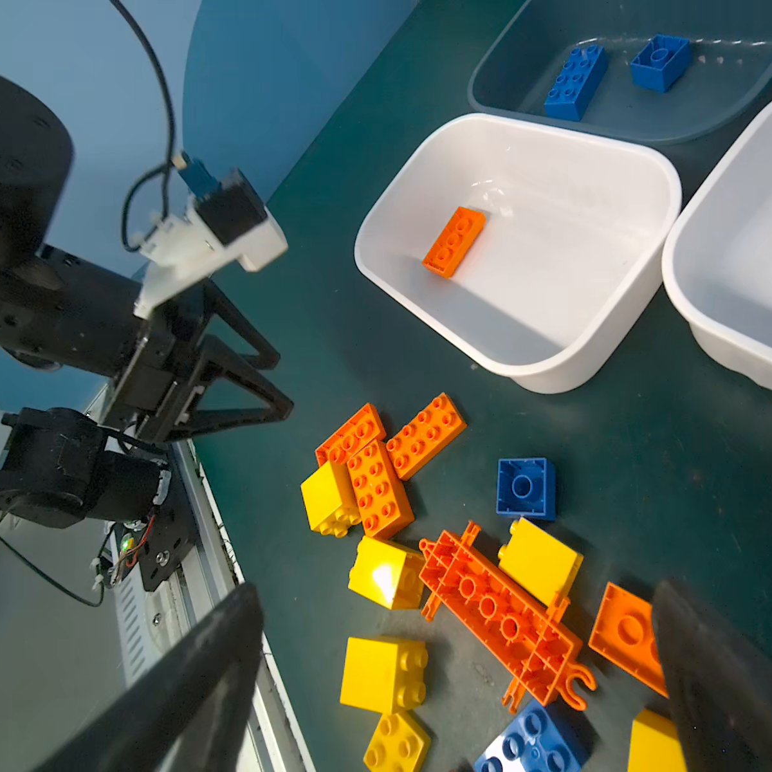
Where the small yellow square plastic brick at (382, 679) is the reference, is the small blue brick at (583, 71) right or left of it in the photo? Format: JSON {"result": "right"}
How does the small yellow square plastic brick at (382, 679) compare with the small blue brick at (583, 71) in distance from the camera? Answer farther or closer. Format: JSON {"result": "closer"}
